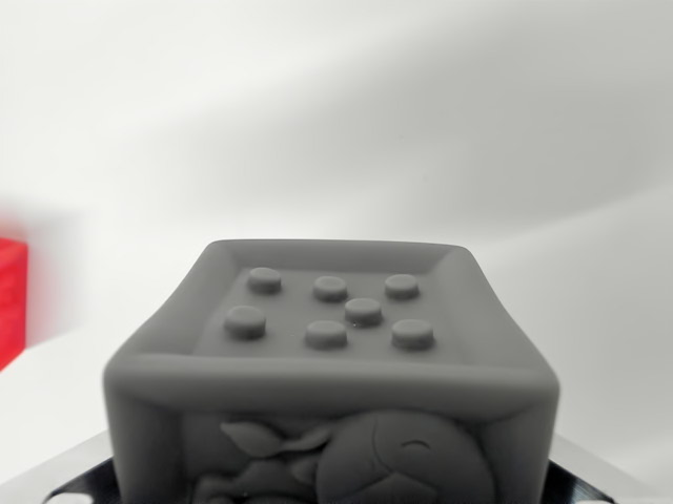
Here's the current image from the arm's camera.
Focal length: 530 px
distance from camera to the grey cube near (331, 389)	0.07 meters.
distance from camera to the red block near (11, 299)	0.23 meters.
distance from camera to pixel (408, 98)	0.21 meters.
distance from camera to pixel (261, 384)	0.07 meters.
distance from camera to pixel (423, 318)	0.09 meters.
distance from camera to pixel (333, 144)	0.22 meters.
